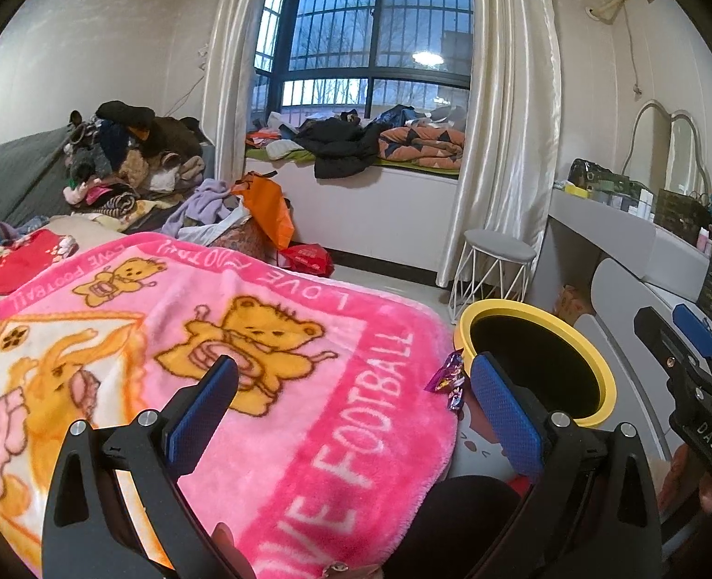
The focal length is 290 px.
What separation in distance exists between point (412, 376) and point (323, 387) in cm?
10.8

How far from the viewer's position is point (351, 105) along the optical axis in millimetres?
2056

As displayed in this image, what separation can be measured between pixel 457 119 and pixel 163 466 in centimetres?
175.7

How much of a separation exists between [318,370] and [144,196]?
1679 mm

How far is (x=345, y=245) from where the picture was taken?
1784 millimetres

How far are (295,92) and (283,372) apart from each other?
2696 millimetres

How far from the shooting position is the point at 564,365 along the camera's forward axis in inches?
15.10

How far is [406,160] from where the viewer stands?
4.676 ft

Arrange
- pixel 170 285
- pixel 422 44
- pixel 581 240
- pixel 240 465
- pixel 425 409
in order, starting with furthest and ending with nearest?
pixel 422 44
pixel 581 240
pixel 170 285
pixel 425 409
pixel 240 465

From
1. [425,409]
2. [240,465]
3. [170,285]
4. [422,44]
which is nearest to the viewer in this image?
[240,465]

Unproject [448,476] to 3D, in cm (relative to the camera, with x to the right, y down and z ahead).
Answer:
(9.8, 19.7, 24.2)

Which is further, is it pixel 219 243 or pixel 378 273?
pixel 378 273

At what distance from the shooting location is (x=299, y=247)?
5.574ft

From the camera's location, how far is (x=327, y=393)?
0.289 metres

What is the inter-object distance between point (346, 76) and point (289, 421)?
2.564 metres

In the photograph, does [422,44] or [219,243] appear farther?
[422,44]

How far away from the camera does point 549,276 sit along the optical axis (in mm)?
1338

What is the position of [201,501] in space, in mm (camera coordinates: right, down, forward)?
(-119, 167, 152)

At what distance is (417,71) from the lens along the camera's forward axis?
1.734m

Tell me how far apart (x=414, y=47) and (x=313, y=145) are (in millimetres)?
1320

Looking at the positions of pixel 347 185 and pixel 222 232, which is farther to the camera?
pixel 347 185

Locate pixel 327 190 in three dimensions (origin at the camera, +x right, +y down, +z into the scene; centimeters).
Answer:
(-17.6, -60.1, 166.6)

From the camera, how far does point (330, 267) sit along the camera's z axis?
171.2 cm
